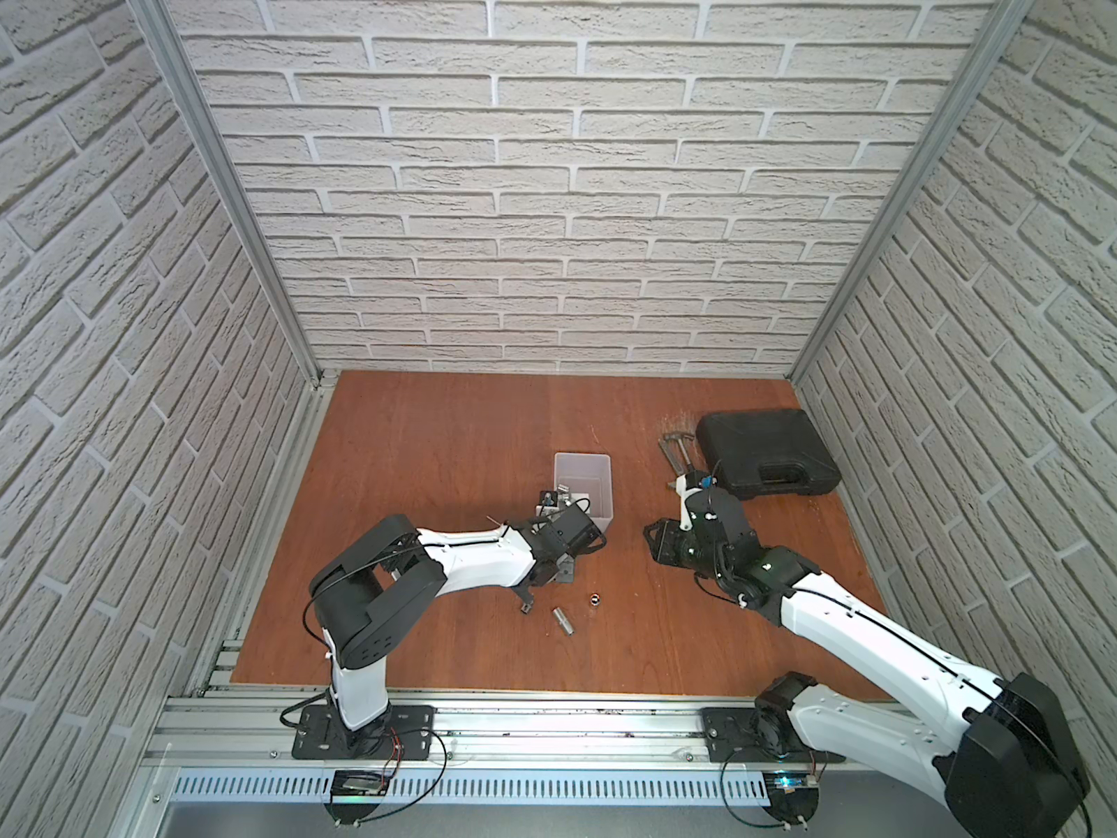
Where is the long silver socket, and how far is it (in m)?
(560, 616), 0.860 m
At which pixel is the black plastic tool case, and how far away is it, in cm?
(745, 453), 101.4 cm
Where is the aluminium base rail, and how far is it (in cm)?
(592, 752), 74.8 cm
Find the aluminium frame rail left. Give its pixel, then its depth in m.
(132, 801), 0.708 m
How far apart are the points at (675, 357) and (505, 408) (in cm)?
43.2
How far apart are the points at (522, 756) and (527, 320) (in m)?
0.832
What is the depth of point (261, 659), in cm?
82.5
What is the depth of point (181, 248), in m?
0.792
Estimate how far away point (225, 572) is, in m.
0.926
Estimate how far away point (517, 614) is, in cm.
87.1
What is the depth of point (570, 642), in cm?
84.2
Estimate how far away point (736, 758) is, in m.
0.732
